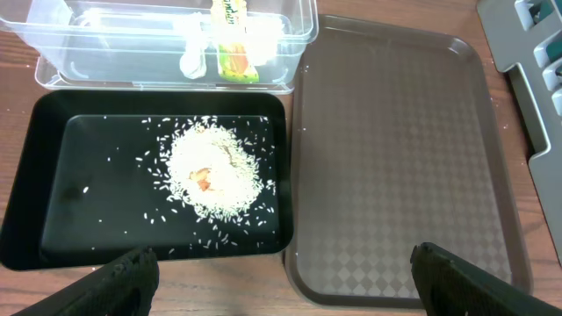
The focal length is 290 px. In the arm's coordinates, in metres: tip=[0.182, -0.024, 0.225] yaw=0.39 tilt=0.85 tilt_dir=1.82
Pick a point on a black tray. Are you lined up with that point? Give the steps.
Black tray: pixel (67, 224)
Spot straight below the gripper: (248, 267)
Error right in the picture ≈ -0.193 m
Error up in the picture ≈ 0.039 m
Picture right, in the arm's axes = (cos(yaw), sin(yaw)) = (cos(0.39), sin(0.39)) = (0.925, 0.380)
Picture up, in the arm's axes = (-sin(yaw), cos(yaw)) = (-0.380, 0.925)
Move = error right × picture right + error up × picture up = -0.193 × (0.925, 0.380) + 0.039 × (-0.380, 0.925) = (-0.193, -0.037) m
New position = tip + move = (0.182, -0.024) + (-0.193, -0.037) = (-0.011, -0.061) m
Distance to move = √((-0.193)² + (-0.037)²) = 0.197 m
Lined up (within 0.02 m)? 0.197 ≥ 0.02, so no
